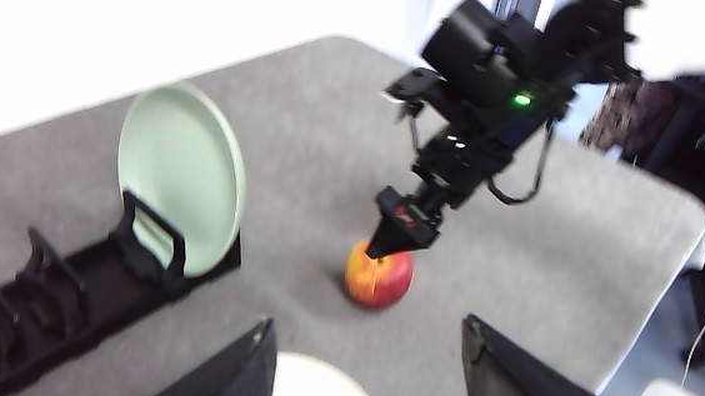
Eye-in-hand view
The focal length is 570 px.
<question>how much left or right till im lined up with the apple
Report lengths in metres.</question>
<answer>0.006 meters to the right.</answer>
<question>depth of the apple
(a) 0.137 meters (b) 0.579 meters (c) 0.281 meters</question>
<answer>(b) 0.579 meters</answer>
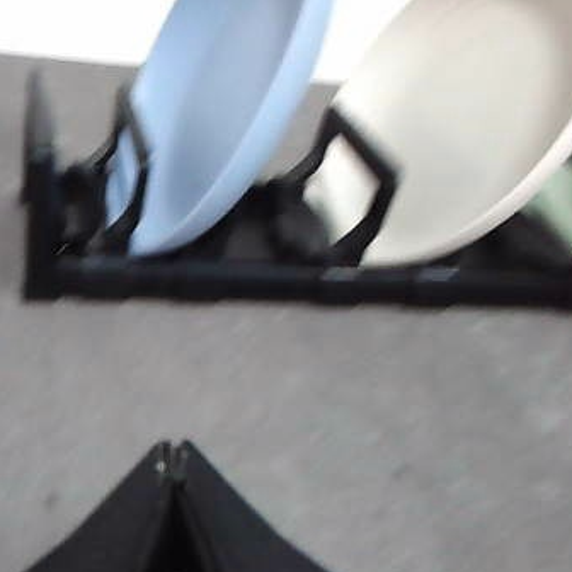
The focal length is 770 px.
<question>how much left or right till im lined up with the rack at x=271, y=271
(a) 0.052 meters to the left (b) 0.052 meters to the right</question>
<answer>(b) 0.052 meters to the right</answer>
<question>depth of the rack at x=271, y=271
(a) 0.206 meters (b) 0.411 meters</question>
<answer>(b) 0.411 meters</answer>
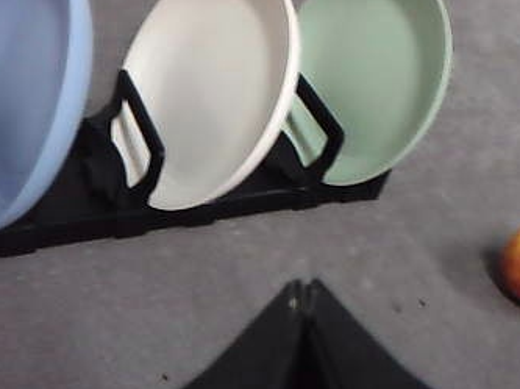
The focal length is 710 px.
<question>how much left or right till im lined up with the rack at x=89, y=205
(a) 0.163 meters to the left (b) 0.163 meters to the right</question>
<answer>(a) 0.163 meters to the left</answer>
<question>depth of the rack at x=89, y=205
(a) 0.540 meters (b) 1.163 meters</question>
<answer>(a) 0.540 meters</answer>
